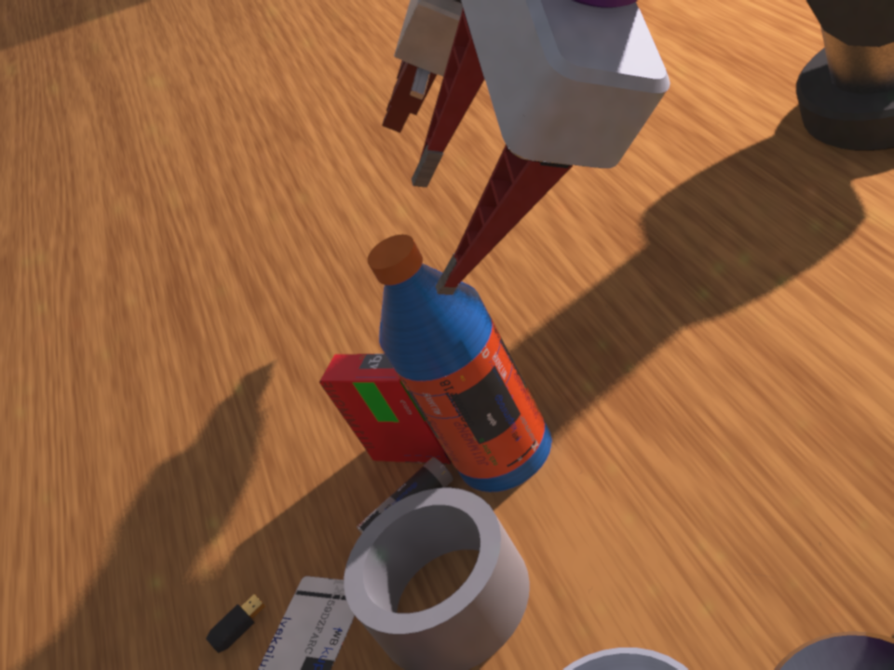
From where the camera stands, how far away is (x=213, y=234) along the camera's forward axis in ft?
3.706

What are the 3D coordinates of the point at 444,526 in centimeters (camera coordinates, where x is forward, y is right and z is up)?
(66.6, -0.1, -12.0)

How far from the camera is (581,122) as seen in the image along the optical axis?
1.306 ft

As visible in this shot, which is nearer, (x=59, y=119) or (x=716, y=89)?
(x=716, y=89)

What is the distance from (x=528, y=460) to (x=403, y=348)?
4.97 inches

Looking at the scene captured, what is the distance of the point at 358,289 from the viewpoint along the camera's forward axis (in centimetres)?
94.4

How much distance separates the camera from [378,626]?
0.601 meters

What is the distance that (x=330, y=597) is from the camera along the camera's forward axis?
69.6 centimetres

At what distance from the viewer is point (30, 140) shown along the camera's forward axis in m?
1.584

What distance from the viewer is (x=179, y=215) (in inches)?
47.13

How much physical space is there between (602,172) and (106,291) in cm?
55.2

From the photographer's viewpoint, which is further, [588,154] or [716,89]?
[716,89]

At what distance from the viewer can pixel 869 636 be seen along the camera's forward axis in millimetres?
419

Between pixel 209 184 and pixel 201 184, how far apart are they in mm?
13

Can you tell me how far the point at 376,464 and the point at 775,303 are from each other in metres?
0.303

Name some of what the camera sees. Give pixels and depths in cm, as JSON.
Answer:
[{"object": "plug", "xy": [234, 624], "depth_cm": 70.1}]

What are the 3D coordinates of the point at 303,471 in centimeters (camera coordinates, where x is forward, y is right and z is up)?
(79.8, -10.8, -10.3)

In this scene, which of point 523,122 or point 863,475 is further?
point 863,475
